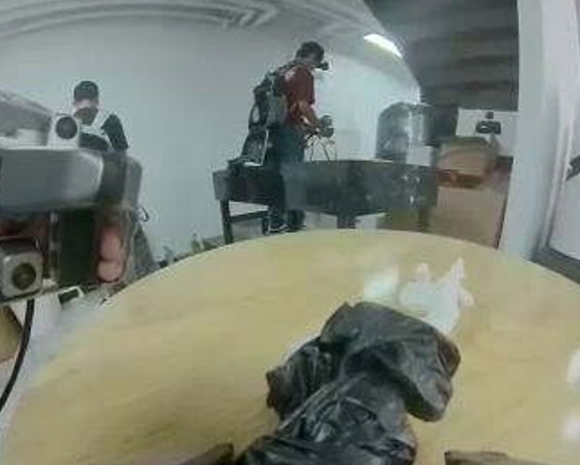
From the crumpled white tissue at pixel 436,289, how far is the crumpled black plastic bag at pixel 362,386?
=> 14.5 centimeters
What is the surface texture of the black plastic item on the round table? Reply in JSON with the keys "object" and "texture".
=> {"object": "black plastic item", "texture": "crumpled and shiny"}
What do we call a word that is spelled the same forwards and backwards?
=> It is called a palindrome, and "level" is one example.
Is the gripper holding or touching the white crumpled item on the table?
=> No, the white crumpled item is lying on the table away from the gripper.
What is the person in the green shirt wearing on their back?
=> The person standing at the dark table is wearing a red shirt, not a green one, and has a dark backpack on their back.
